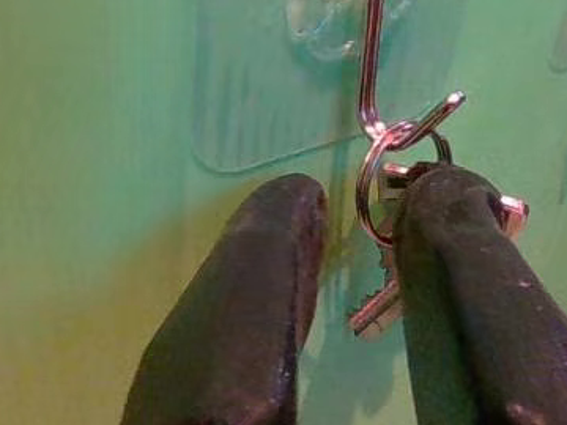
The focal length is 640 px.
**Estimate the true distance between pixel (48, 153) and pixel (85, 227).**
About 13 millimeters

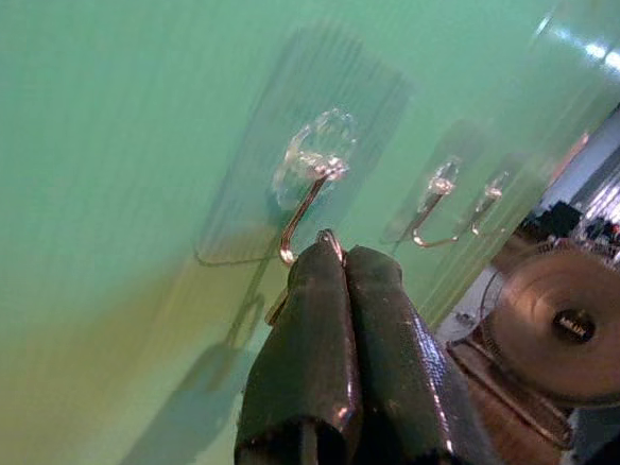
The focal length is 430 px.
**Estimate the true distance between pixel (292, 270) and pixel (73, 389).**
About 55 millimeters

